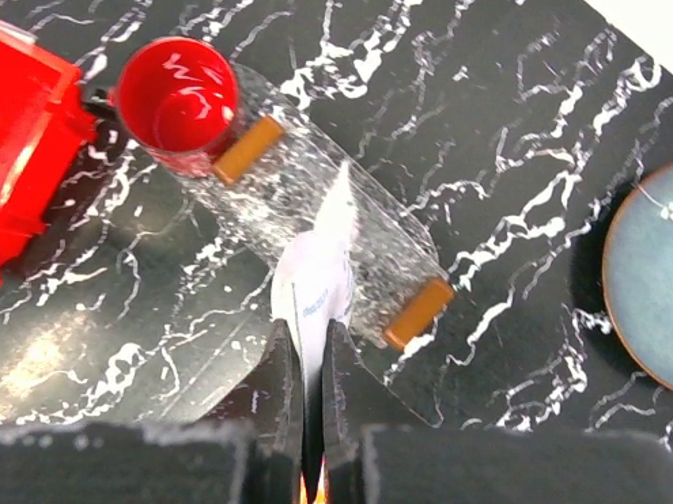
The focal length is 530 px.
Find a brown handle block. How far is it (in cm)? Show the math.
Position in the image: (267, 131)
Edge pixels: (219, 178), (275, 121)
Span in the image = √((275 - 219)² + (178 - 121)²) = 80 px
Real span ≈ 5.8 cm
Depth = focal length × real span / span in the image = 530 × 5.8 / 80 = 38.4 cm
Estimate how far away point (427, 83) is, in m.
0.48
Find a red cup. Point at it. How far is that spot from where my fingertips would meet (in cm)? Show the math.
Where the fingertips would meet: pixel (315, 334), depth ≈ 14.9 cm
Red cup: pixel (176, 93), depth ≈ 44.9 cm
Forward = object depth - fingertip depth = 44.9 - 14.9 = 30.0 cm
Right of the fingertips ≈ -12.2 cm
Down from the fingertips ≈ -16.5 cm
Distance = √(forward² + right² + down²) = √(30.0² + (-12.2)² + (-16.5)²) = 36.3 cm
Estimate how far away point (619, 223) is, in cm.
45.3
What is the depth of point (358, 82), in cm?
47.4
